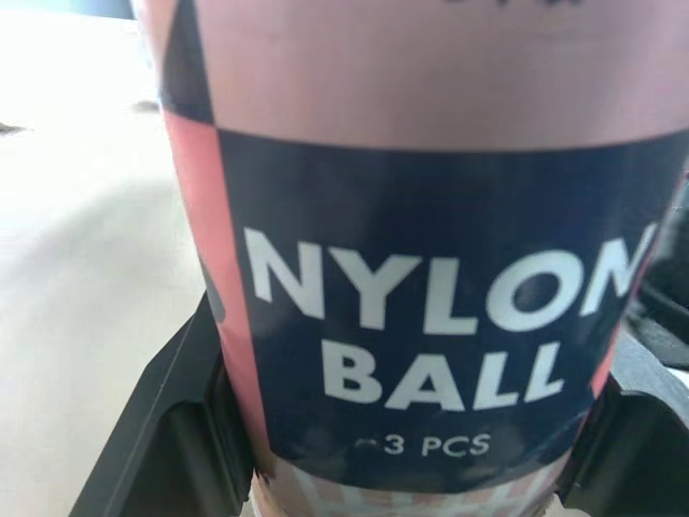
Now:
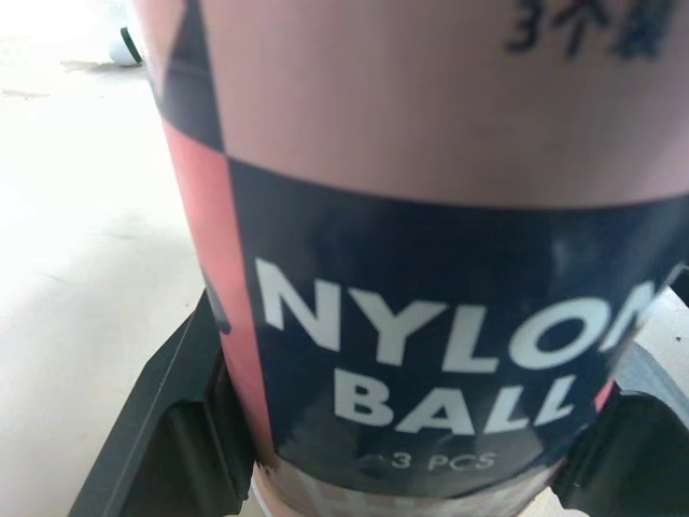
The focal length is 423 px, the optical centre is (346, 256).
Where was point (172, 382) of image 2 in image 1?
on the gripper
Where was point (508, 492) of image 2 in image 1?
on the gripper
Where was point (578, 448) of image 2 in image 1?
on the gripper
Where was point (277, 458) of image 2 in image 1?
on the gripper
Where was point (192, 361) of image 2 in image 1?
on the gripper
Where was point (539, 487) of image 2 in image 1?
on the gripper
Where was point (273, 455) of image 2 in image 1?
on the gripper
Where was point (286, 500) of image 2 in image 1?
on the gripper
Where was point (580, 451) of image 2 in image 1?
on the gripper
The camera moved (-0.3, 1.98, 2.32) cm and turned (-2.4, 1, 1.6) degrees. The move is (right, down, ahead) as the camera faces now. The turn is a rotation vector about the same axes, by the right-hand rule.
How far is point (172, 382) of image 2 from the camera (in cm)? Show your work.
Same point in image 1: it moves with the camera, so can't triangulate
Estimated depth ≈ 5.9 cm
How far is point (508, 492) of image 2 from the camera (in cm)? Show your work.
Same point in image 1: it moves with the camera, so can't triangulate
Estimated depth ≈ 6.2 cm
